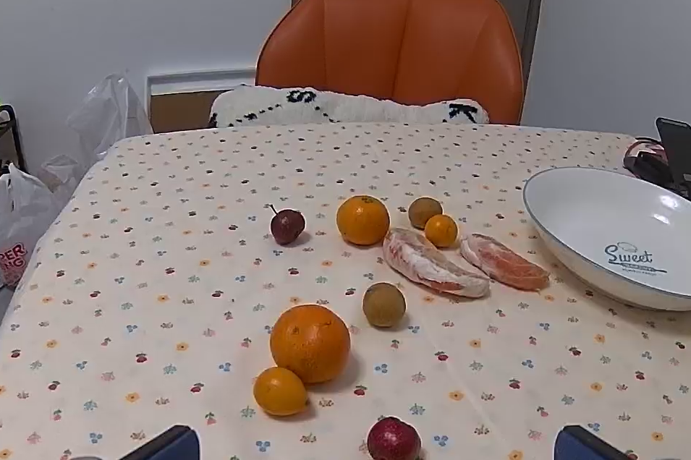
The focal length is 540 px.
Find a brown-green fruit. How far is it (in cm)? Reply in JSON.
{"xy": [383, 304], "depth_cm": 32.8}
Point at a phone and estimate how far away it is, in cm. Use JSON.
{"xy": [688, 170], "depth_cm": 55.4}
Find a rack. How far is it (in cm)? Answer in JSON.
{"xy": [5, 121], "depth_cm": 143.7}
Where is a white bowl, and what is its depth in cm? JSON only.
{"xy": [628, 235], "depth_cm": 45.6}
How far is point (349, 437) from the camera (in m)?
0.266
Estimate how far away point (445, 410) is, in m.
0.286
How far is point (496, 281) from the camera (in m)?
0.387
